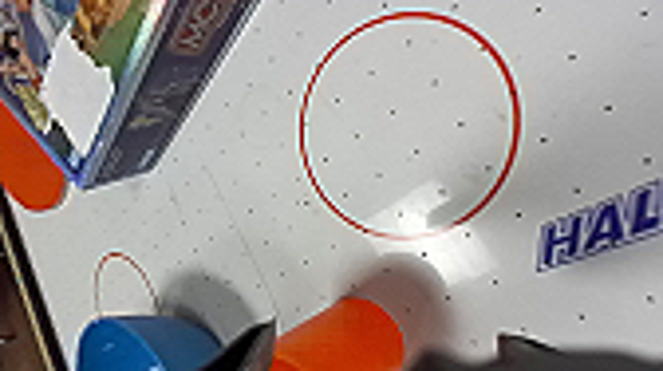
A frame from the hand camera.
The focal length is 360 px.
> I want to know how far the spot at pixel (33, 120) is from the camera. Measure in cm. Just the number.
27
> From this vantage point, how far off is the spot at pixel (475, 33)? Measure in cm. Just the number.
17
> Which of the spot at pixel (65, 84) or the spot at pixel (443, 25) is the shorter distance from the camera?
spot at pixel (443, 25)
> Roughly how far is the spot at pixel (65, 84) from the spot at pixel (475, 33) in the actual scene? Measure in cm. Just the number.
27
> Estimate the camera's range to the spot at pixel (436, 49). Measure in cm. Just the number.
18
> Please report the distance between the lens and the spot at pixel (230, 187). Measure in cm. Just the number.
27
